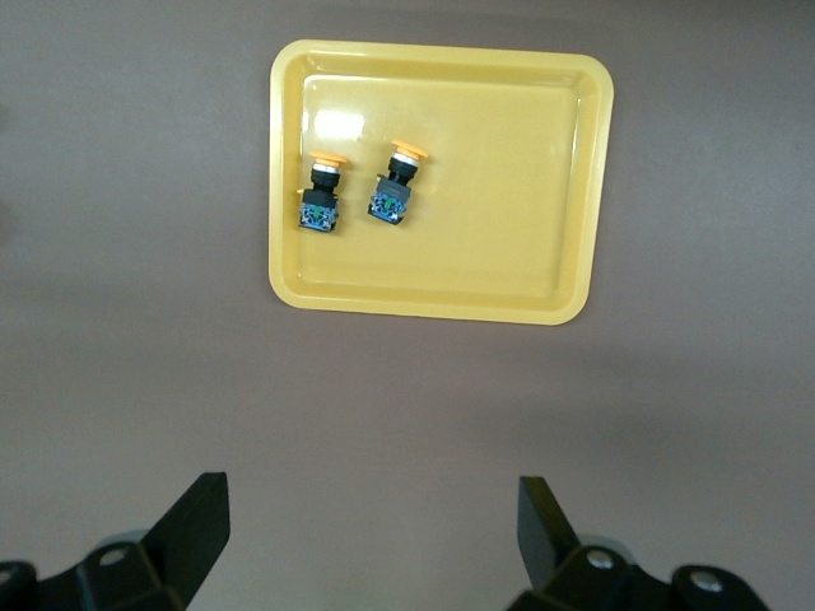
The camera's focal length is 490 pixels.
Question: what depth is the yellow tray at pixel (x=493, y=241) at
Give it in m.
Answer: 0.528 m

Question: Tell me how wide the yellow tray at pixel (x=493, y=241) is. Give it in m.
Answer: 0.334 m

